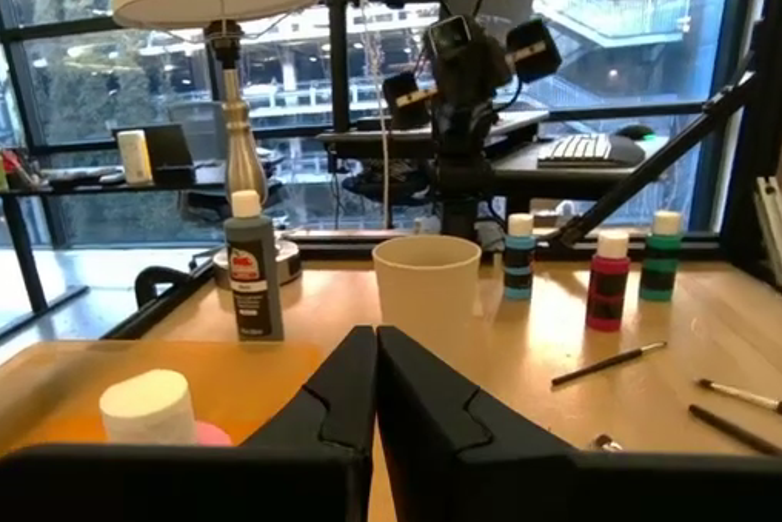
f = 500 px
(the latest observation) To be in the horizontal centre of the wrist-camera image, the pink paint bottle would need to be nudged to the left.
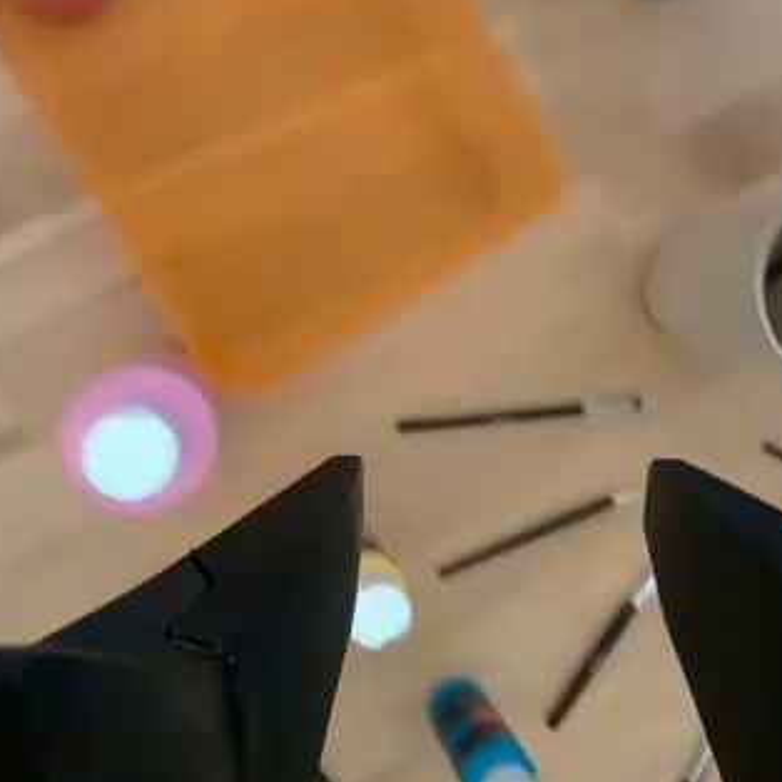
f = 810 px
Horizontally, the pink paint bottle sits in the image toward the left.
